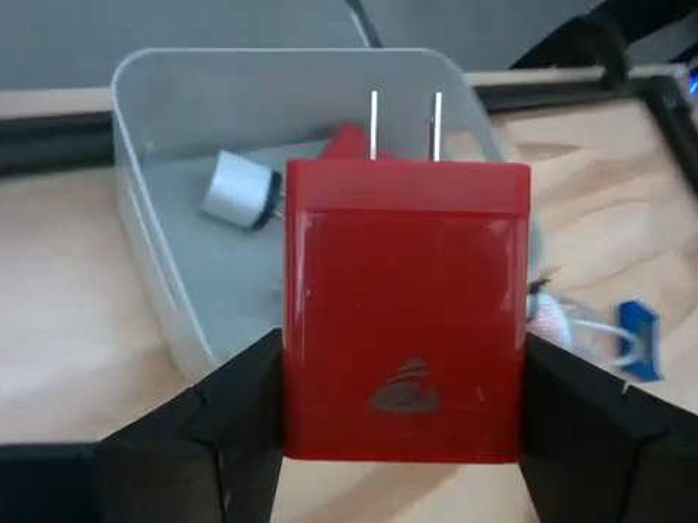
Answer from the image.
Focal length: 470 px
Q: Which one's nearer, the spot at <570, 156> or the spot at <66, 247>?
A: the spot at <66, 247>
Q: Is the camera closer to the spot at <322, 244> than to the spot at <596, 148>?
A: yes
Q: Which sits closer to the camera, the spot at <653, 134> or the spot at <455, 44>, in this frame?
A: the spot at <653, 134>
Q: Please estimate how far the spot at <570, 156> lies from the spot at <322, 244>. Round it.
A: 46 cm
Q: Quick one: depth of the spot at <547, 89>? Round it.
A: 47 cm
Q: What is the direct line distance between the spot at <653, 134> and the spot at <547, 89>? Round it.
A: 22 cm
